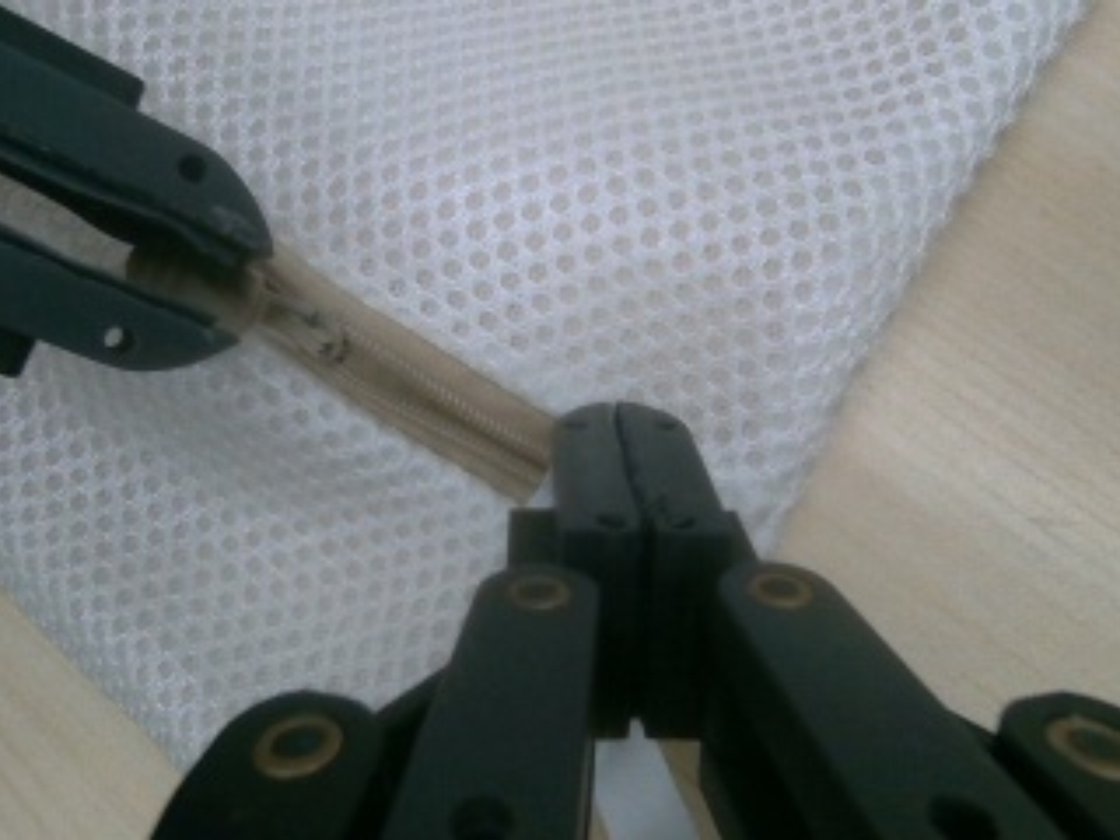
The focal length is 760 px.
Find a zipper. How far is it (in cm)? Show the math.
Pixel: (379, 362)
Edge pixels: (374, 412), (420, 337)
Size in the image = sqrt((420 - 374)^2 + (412 - 337)^2) = 88 px
Actual size ≈ 1.4 cm
Distance from the camera = focal length * actual size / size in the image = 760 * 1.4 / 88 = 12.1 cm
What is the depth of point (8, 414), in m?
0.130
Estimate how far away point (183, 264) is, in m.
0.097
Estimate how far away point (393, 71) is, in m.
0.132
